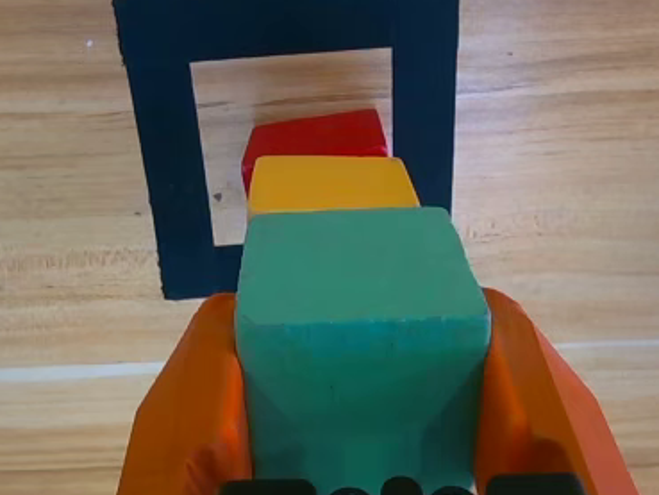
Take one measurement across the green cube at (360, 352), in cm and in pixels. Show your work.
Physical span ~ 3.9 cm
Edge pixels: (240, 358), (486, 346)
Apparent span = sqrt((486 - 240)**2 + (358 - 346)**2) = 246 px
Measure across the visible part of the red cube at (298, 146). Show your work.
Physical span ~ 4.5 cm
Edge pixels: (241, 163), (381, 124)
Apparent span = sqrt((381 - 241)**2 + (163 - 124)**2) = 145 px
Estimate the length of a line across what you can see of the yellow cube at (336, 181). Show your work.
Physical span ~ 3.8 cm
Edge pixels: (248, 189), (407, 175)
Apparent span = sqrt((407 - 248)**2 + (189 - 175)**2) = 160 px
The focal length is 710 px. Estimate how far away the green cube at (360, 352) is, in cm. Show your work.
Depth = focal length * physical span / apparent span = 710 * 3.9 / 246 = 11.3 cm
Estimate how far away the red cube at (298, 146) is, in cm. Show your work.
Depth = focal length * physical span / apparent span = 710 * 4.5 / 145 = 22.0 cm
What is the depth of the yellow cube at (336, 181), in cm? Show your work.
Depth = focal length * physical span / apparent span = 710 * 3.8 / 160 = 16.9 cm
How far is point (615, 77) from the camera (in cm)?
21.7
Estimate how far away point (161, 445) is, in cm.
9.7
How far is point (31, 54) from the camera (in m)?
0.216
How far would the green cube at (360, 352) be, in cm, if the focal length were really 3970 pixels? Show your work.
Depth = focal length * physical span / apparent span = 3970 * 3.9 / 246 = 62.9 cm
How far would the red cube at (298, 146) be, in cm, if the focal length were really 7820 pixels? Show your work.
Depth = focal length * physical span / apparent span = 7820 * 4.5 / 145 = 242.7 cm
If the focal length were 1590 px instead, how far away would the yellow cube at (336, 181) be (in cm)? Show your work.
Depth = focal length * physical span / apparent span = 1590 * 3.8 / 160 = 37.8 cm
